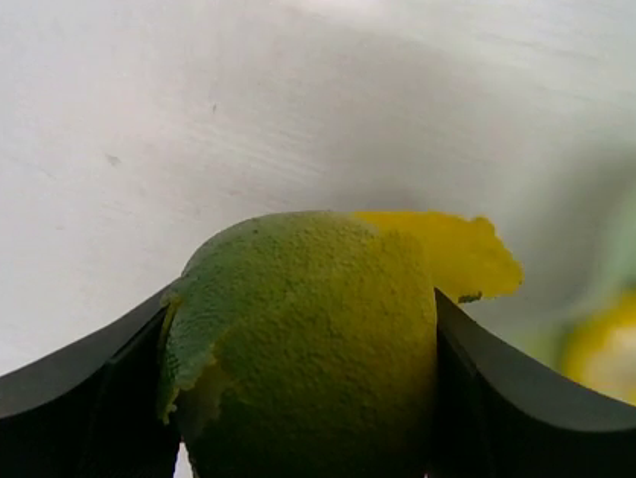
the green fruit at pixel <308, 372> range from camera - 9 cm.
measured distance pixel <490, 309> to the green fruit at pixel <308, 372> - 17 cm.
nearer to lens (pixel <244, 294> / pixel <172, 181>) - Pixel <244, 294>.
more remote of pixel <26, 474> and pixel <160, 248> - Pixel <160, 248>.
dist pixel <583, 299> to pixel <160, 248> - 18 cm.
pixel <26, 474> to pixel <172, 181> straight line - 19 cm.
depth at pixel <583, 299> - 24 cm.
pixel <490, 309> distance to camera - 25 cm.
